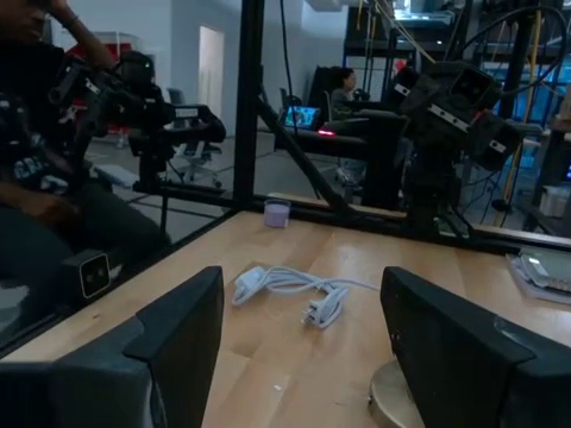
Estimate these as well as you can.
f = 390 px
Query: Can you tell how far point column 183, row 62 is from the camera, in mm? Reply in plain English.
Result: From where the picture was taken, point column 183, row 62 is about 4500 millimeters away.
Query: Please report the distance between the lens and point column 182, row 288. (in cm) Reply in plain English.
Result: Point column 182, row 288 sits 8.8 centimeters from the camera.
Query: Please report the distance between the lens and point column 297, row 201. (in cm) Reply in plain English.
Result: Measured from the camera, point column 297, row 201 is 81.4 centimeters away.
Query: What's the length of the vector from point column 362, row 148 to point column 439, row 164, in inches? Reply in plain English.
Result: From point column 362, row 148 to point column 439, row 164 it is 17.7 inches.
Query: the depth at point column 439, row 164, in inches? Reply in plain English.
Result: The depth of point column 439, row 164 is 27.1 inches.
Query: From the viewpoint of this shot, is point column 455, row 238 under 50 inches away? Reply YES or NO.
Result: YES.
